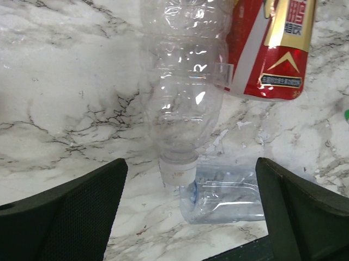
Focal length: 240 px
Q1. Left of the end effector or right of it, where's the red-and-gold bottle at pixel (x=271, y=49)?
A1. That's right.

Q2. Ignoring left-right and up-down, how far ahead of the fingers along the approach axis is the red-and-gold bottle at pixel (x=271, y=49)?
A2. 0.067 metres.

